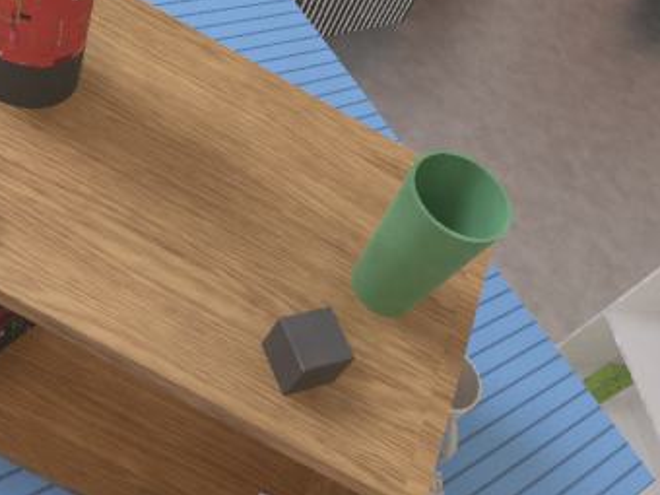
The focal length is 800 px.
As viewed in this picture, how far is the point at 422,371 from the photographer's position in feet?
1.80

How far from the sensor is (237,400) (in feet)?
1.58

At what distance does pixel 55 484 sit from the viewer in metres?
0.66

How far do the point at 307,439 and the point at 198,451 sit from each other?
0.864 feet

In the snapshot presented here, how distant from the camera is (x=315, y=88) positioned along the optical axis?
1082mm

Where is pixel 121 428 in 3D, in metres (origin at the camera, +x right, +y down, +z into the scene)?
(-0.187, 0.162, 0.700)

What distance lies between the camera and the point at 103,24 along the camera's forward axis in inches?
24.27

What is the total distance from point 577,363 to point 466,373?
1420 millimetres

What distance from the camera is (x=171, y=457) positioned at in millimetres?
703

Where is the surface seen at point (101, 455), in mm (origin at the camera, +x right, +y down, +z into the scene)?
(-199, 181, 680)

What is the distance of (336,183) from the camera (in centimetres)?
61.7

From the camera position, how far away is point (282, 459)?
74.4cm
